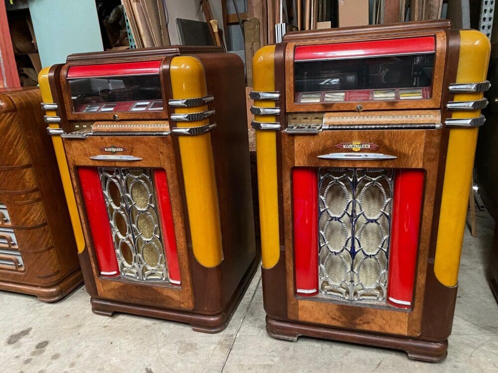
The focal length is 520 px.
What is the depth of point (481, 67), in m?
1.774
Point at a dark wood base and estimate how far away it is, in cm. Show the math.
Pixel: (359, 338)
Endpoints: (266, 325), (447, 353)
Size in pixels = √((447 − 266)² + (353 − 325)²) = 183 px
Real size ≈ 77.4 cm
Distance = focal length × real size / size in pixels = 520 × 77.4 / 183 = 219.9 cm
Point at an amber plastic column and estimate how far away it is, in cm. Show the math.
Pixel: (460, 159)
Endpoints: (444, 284), (474, 30)
Size in pixels = √((474 − 444)² + (284 − 30)²) = 256 px
Real size ≈ 93.0 cm
Distance = focal length × real size / size in pixels = 520 × 93.0 / 256 = 188.9 cm
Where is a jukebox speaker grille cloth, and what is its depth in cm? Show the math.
Pixel: (354, 232)
Endpoints: (353, 300), (356, 168)
Size in pixels = √((356 − 353)² + (300 − 168)²) = 132 px
Real size ≈ 54.5 cm
Distance = focal length × real size / size in pixels = 520 × 54.5 / 132 = 214.7 cm
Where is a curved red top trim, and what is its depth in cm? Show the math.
Pixel: (364, 49)
Endpoints: (294, 54), (434, 44)
Size in pixels = √((434 − 294)² + (54 − 44)²) = 140 px
Real size ≈ 50.6 cm
Distance = focal length × real size / size in pixels = 520 × 50.6 / 140 = 187.9 cm
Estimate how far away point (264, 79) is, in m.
1.978
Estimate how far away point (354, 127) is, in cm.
191.5
